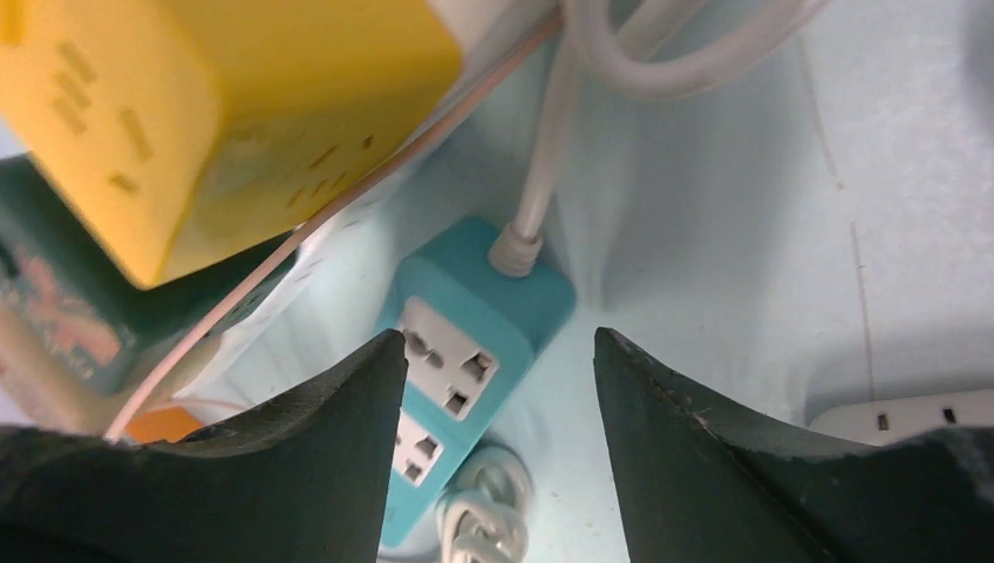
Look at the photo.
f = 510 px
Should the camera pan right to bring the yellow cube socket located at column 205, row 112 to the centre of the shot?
no
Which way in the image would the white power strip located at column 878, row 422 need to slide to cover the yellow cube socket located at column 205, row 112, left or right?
left
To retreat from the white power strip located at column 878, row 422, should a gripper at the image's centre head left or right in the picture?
left
